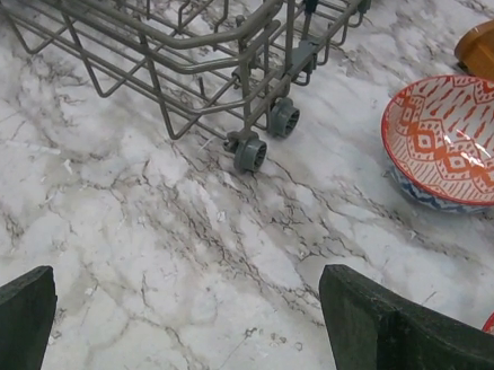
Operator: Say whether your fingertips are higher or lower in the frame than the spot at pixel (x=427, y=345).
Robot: higher
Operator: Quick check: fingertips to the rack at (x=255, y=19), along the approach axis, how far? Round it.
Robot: 17 cm
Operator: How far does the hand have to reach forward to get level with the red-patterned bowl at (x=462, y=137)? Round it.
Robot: 20 cm
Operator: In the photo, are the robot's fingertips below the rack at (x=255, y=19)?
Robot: yes
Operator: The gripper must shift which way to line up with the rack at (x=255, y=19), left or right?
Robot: right
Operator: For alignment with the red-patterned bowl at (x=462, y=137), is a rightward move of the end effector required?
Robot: yes
